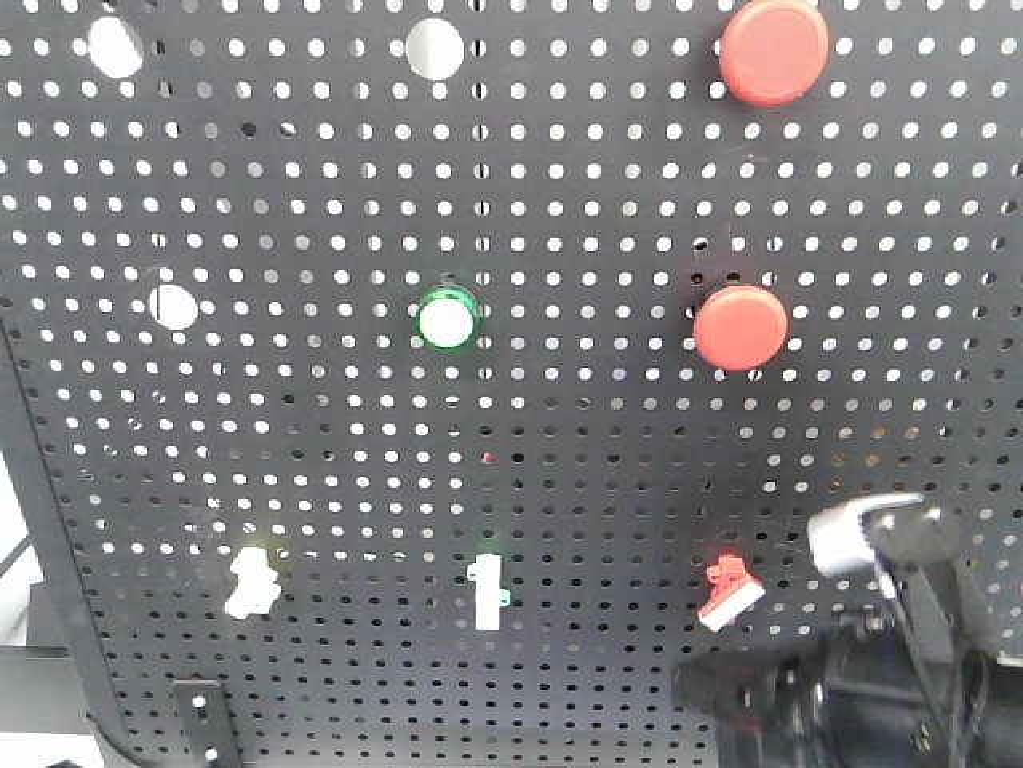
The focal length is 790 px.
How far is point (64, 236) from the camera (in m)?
0.35
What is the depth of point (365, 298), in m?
0.36
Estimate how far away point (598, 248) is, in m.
0.34
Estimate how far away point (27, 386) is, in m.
0.39
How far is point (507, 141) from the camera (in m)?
0.32
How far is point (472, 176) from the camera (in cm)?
33.1
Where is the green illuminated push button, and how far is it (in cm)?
(448, 317), 34.6 cm
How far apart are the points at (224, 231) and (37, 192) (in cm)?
8.1
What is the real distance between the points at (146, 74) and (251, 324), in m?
0.11
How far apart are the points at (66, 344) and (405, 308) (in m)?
0.17
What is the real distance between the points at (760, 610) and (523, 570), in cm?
13.4
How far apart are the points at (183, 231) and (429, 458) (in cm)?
15.4
